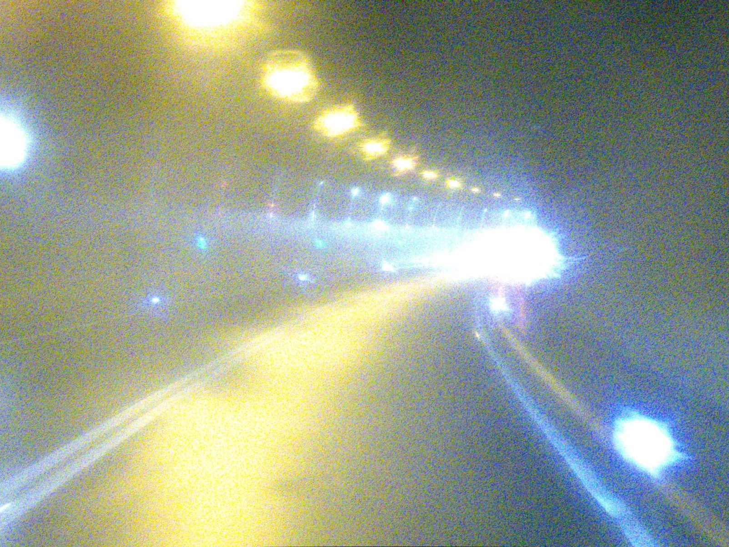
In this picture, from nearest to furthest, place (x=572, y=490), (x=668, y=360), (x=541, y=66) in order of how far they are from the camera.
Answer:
1. (x=572, y=490)
2. (x=668, y=360)
3. (x=541, y=66)

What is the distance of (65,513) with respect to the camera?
8.71m

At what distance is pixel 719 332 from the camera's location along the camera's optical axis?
14.2 meters

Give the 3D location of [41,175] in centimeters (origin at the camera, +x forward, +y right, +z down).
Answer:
(3024, -624, -187)

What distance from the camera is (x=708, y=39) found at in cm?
1469

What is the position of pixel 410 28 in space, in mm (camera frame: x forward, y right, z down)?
(26201, 773, -4097)

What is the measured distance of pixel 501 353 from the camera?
73.1 ft

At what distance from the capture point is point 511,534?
831cm

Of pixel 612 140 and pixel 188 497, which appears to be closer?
pixel 188 497

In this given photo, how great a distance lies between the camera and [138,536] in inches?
314

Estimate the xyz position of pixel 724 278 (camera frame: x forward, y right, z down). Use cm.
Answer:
(1434, 332, 4)

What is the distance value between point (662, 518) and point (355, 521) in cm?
173

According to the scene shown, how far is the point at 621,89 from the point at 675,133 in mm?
3496

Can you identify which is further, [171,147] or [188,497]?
[171,147]

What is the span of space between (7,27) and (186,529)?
58.2 feet

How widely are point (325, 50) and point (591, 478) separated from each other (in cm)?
1959

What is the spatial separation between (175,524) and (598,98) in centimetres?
1689

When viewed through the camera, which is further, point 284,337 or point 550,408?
point 284,337

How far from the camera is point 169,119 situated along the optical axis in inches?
1550

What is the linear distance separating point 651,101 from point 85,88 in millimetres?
15840

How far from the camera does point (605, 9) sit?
20.0 meters

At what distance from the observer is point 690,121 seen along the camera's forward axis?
1630cm

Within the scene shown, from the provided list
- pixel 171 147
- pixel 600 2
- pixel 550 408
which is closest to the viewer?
pixel 550 408
